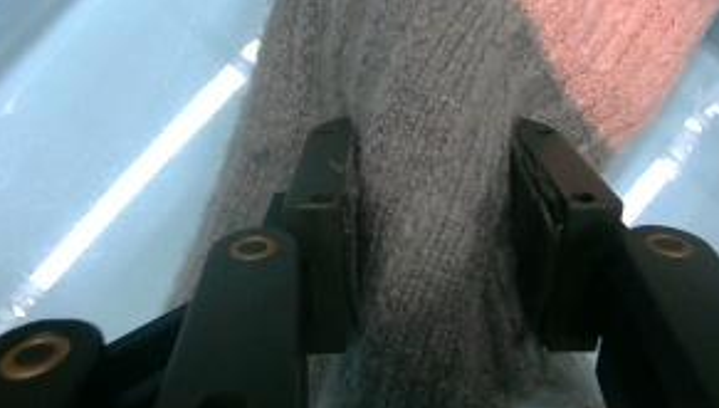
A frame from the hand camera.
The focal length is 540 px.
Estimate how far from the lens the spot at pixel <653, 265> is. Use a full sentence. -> Relative to the camera, the spot at pixel <653, 265> sits at a depth of 68 millimeters.
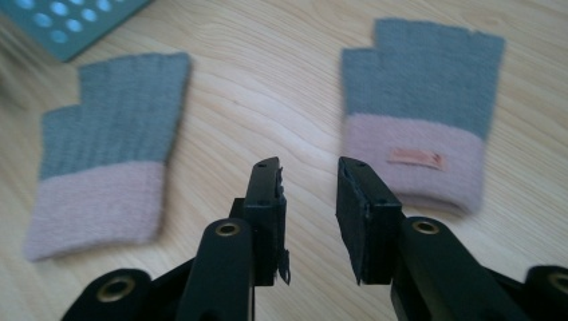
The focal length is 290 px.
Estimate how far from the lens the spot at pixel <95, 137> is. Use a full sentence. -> Relative to the camera, the spot at pixel <95, 137> sits at a depth of 212 millimeters.
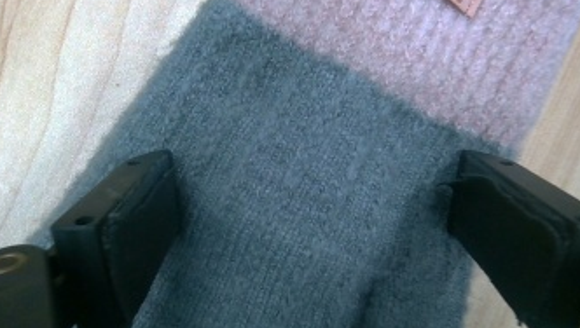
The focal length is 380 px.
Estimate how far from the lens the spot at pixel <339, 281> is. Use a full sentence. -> Relative to the camera, the spot at pixel <339, 281> sits at a depth of 98 millimeters.
